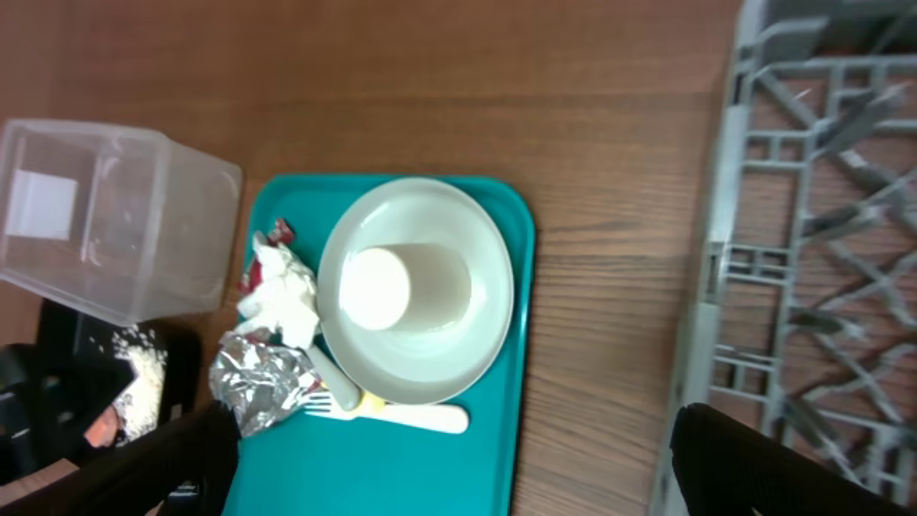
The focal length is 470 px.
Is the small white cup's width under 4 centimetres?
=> no
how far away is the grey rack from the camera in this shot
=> roughly 26.3 centimetres
